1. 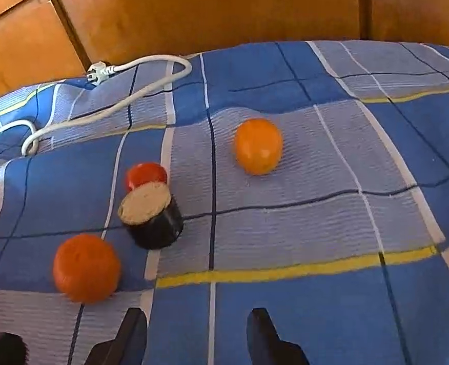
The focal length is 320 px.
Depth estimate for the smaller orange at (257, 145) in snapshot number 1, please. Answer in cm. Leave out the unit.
19.8
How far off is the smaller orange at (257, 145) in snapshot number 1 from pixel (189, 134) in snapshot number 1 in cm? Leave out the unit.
7.7
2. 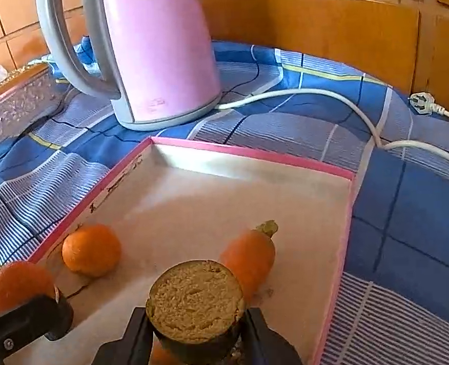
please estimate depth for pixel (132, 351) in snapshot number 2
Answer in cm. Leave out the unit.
8.0
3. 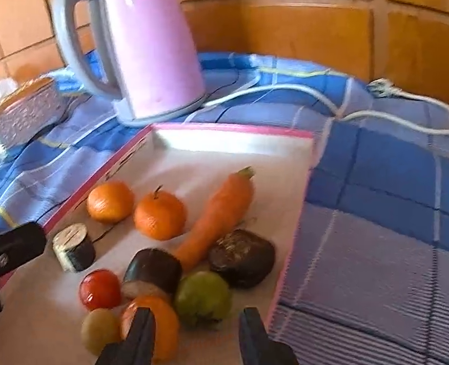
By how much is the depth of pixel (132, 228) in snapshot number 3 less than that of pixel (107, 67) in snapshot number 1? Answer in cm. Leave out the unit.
12.5
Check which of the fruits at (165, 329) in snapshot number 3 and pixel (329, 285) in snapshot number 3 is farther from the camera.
pixel (329, 285) in snapshot number 3
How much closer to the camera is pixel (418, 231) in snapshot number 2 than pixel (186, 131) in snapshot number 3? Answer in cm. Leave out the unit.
12.5
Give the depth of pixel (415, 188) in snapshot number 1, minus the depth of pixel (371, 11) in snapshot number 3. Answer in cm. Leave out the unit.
-22.6
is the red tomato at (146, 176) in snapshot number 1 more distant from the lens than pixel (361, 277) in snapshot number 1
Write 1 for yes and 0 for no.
1
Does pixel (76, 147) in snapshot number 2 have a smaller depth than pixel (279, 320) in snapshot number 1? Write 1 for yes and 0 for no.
0
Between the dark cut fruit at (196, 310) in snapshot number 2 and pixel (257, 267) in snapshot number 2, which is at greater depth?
pixel (257, 267) in snapshot number 2
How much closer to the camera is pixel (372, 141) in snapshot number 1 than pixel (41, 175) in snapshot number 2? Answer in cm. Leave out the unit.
11.6
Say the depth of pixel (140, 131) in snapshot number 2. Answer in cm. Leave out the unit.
36.6
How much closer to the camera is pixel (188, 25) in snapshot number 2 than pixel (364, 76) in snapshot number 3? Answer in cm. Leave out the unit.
15.2
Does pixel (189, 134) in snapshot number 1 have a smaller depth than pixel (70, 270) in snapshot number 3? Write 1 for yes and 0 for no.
0
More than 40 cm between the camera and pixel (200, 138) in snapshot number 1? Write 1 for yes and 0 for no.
0
